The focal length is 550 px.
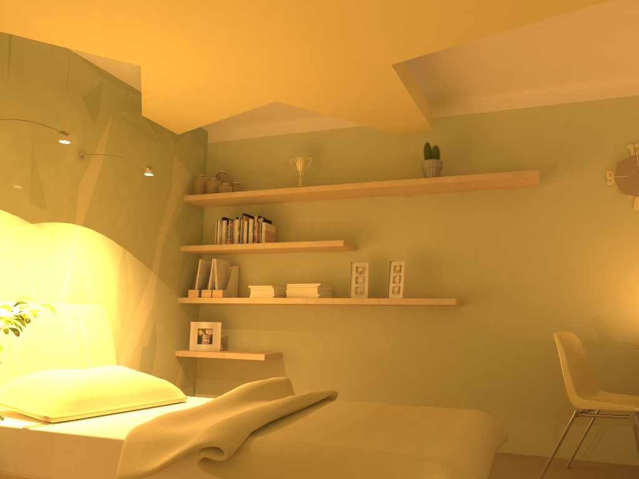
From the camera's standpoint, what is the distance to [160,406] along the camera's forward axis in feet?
9.01

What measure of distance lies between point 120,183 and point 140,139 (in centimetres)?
40

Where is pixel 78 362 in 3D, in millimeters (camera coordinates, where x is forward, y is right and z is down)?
(3055, -1328, 680)

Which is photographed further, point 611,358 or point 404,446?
point 611,358

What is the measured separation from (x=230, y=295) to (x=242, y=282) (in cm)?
14

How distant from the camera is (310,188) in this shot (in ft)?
13.1

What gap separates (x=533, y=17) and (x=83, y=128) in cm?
259

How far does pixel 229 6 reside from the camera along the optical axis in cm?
238

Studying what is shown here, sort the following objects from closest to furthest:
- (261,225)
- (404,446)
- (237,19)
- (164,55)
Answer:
(404,446) < (237,19) < (164,55) < (261,225)

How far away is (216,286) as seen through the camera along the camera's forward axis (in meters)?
4.19

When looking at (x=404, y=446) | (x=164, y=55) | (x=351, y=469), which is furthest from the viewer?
(x=164, y=55)

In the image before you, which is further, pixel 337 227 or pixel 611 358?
pixel 337 227

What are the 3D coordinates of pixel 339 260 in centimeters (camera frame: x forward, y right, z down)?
(414, 15, 16)

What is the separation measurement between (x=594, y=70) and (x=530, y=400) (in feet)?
6.97

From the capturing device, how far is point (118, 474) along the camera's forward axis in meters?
1.90

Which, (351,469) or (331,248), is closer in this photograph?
(351,469)

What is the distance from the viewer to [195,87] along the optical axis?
10.5 ft

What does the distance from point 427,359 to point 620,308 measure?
1256 millimetres

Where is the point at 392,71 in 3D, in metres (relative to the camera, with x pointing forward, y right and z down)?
(2.97, 0.39, -0.90)

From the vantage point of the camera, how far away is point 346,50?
9.02 ft

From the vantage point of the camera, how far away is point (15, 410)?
238cm

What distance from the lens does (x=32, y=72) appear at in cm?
305

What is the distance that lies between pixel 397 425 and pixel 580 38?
2352 millimetres
